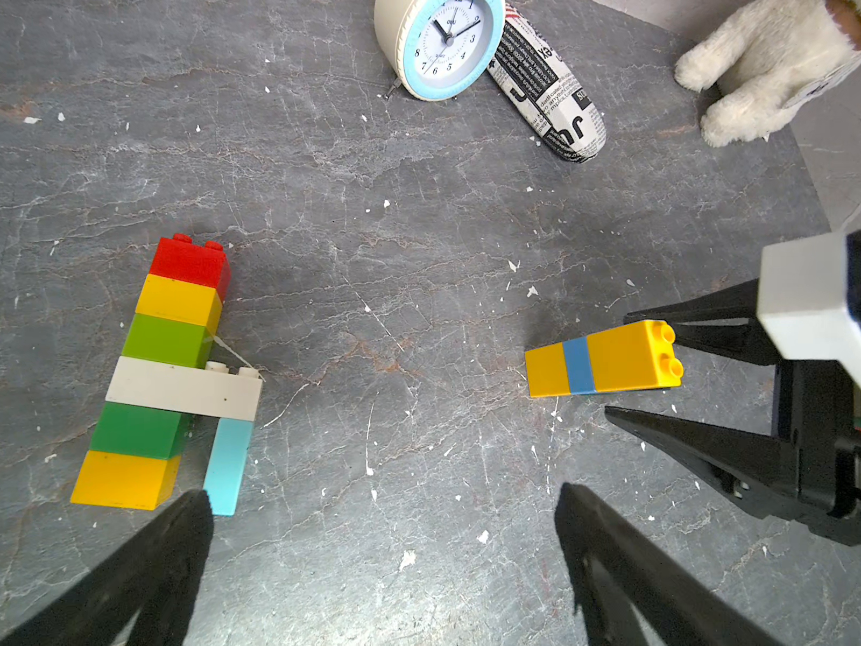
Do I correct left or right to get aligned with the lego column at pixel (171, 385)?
left
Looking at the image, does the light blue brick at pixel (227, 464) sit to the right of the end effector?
nope
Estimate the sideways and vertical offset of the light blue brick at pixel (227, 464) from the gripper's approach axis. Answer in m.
0.073 meters left, then 0.048 meters down
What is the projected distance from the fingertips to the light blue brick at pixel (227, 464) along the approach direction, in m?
0.057 meters
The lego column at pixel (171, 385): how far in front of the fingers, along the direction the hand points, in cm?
7.3 centimeters
